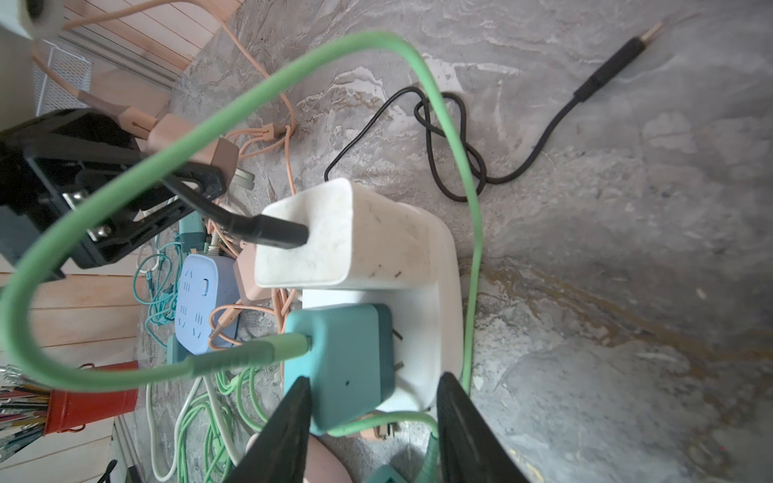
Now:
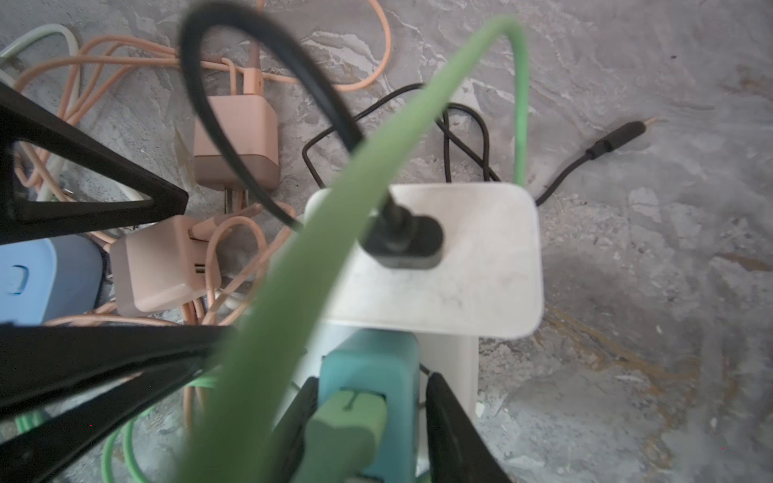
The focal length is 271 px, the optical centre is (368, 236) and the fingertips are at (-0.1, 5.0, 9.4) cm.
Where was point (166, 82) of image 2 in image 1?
[262, 149]
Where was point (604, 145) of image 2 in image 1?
[592, 81]
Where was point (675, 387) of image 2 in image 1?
[734, 371]
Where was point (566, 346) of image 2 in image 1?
[568, 318]
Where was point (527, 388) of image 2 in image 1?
[525, 364]
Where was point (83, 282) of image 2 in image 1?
[231, 287]
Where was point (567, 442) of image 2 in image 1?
[575, 426]
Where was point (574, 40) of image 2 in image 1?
out of view
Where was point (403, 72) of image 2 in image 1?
[396, 81]
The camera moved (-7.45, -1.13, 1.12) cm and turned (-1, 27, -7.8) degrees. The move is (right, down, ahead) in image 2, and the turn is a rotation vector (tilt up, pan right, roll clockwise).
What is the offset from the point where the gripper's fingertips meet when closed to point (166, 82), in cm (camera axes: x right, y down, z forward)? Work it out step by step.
Same point in image 1: (262, 149)
Lens distortion: small
Corrected for the turn = (262, 149) rotated by (1, -27, 7.8) degrees = (84, 79)
Shift in x = 84 - 166 = -82 px
Pixels from centre = 84 - 368 = -284 px
Depth = (focal length · move right - pixels from centre · move ahead) / shift = (271 · (-7.45) - (-284) · 1.12) / (-82) = (-2018.95 - (-318.08)) / (-82) = -1700.87 / (-82) = 20.7 cm
Right of the camera ≈ -15.4 cm
Down from the camera ≈ -11.1 cm
Offset = (right, down, depth) - fingertips = (-15.4, -11.1, 20.7) - (-0.1, 5.0, 9.4) = (-15.3, -16.1, 11.3) cm
If I closed now, would that point be between the fingertips? no
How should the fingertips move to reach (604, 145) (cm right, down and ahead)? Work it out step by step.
Same point in image 1: (592, 81)
Lens distortion: small
Corrected for the turn = (592, 81) rotated by (1, -27, 7.8) degrees = (443, 128)
Shift in x = 443 - 604 = -161 px
Pixels from centre = 443 - 368 = 75 px
Depth = (focal length · move right - pixels from centre · move ahead) / shift = (271 · (-7.45) - 75 · 1.12) / (-161) = (-2018.95 - 84) / (-161) = -2102.95 / (-161) = 13.1 cm
Right of the camera ≈ 11.5 cm
Down from the camera ≈ -4.1 cm
Offset = (right, down, depth) - fingertips = (11.5, -4.1, 13.1) - (-0.1, 5.0, 9.4) = (11.6, -9.1, 3.7) cm
If I closed now, would that point be between the fingertips? no
